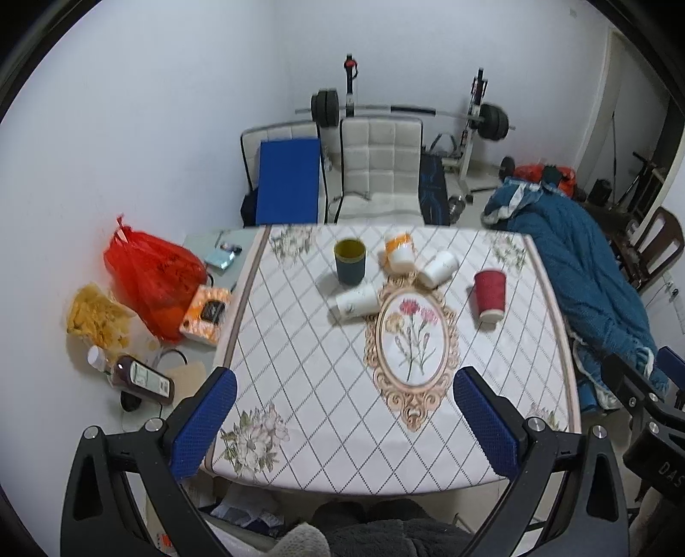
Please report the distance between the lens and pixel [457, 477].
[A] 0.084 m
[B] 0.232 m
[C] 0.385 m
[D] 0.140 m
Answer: [C] 0.385 m
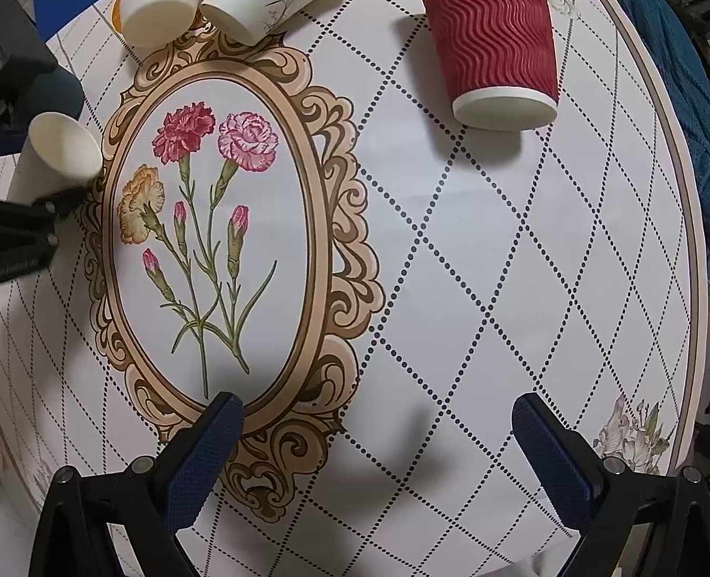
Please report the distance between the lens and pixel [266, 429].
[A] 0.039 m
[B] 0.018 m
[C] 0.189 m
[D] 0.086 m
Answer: [C] 0.189 m
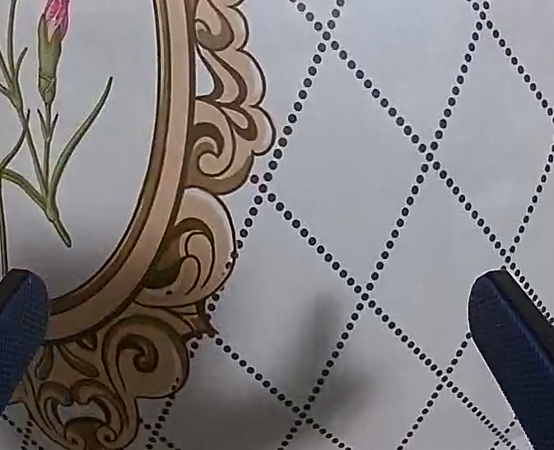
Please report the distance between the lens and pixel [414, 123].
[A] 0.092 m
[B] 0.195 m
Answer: [B] 0.195 m
